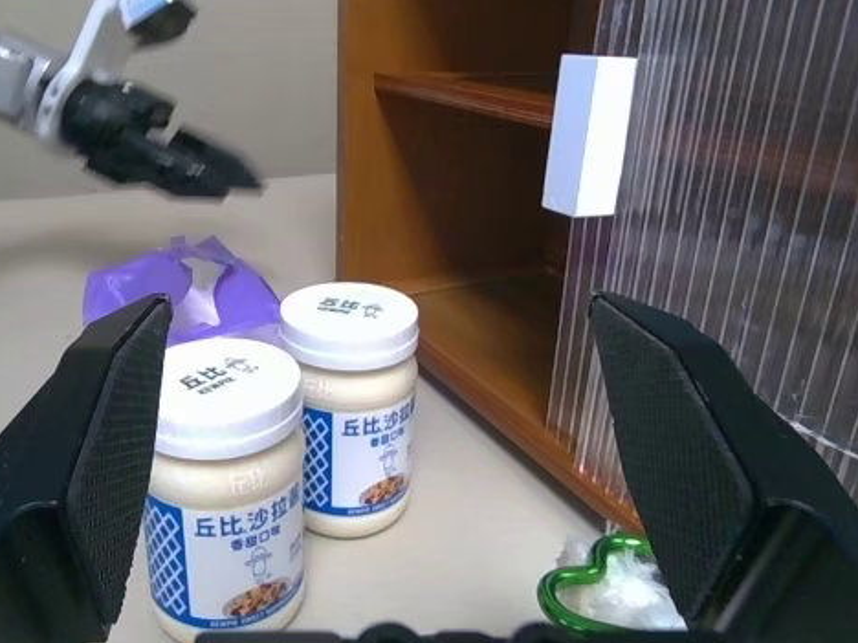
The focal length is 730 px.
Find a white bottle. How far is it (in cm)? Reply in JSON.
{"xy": [351, 332], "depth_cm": 26.3}
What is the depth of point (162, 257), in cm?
38.3
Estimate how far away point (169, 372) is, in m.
0.23
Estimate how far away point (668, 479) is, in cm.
8.4
